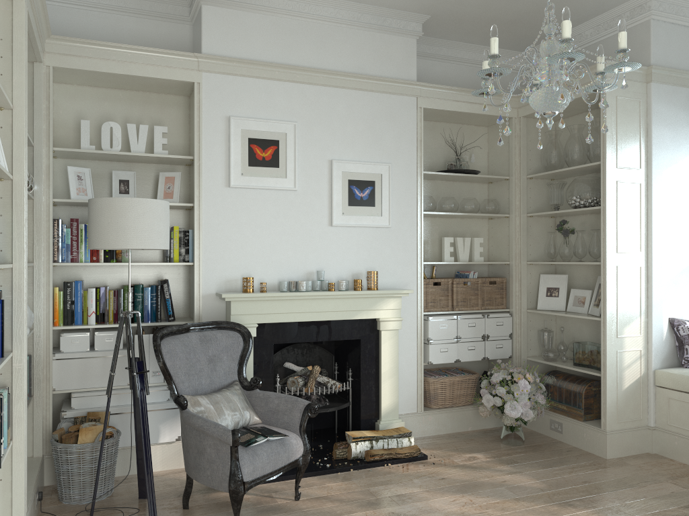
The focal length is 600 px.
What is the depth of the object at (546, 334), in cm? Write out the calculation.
Endpoints: (545, 320), (545, 352)
True size ≈ 27.0 cm
Apparent size = 352 − 320 = 32 px
Depth = focal length × true size ÷ apparent size = 600 × 27.0 ÷ 32 = 506.2 cm
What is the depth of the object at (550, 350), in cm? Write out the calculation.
Endpoints: (550, 337), (550, 361)
True size ≈ 19.7 cm
Apparent size = 361 − 337 = 24 px
Depth = focal length × true size ÷ apparent size = 600 × 19.7 ÷ 24 = 492.5 cm
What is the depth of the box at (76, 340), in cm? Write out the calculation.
Endpoints: (60, 342), (89, 341)
True size ≈ 19.9 cm
Apparent size = √((89 − 60)² + (342 − 341)²) = 29 px
Depth = focal length × true size ÷ apparent size = 600 × 19.9 ÷ 29 = 411.7 cm
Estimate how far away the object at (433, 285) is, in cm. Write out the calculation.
Endpoints: (433, 265), (433, 311)
True size ≈ 39.0 cm
Apparent size = 311 − 265 = 46 px
Depth = focal length × true size ÷ apparent size = 600 × 39.0 ÷ 46 = 508.7 cm
